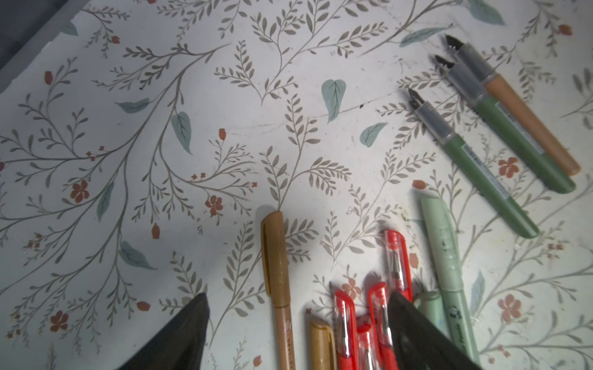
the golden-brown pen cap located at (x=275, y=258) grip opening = 1.8 cm.
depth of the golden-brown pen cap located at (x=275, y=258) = 13.6 cm.
